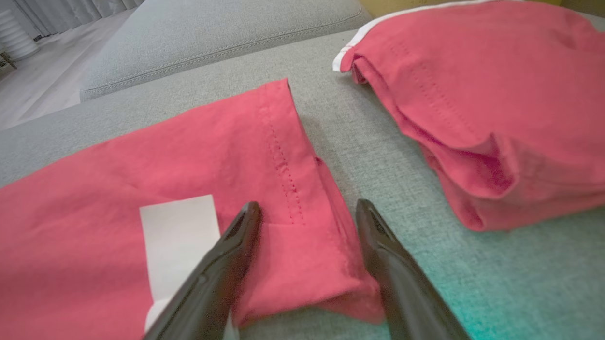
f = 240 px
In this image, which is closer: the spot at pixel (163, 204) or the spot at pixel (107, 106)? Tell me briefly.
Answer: The spot at pixel (163, 204), I think.
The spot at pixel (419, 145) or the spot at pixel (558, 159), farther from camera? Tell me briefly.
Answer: The spot at pixel (419, 145), it's more distant.
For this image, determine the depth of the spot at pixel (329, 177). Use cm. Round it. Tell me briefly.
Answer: 10 cm.
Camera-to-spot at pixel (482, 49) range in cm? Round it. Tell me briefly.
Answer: Roughly 11 cm from the viewpoint.
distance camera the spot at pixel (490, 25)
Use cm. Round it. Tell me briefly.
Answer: Roughly 12 cm from the viewpoint.
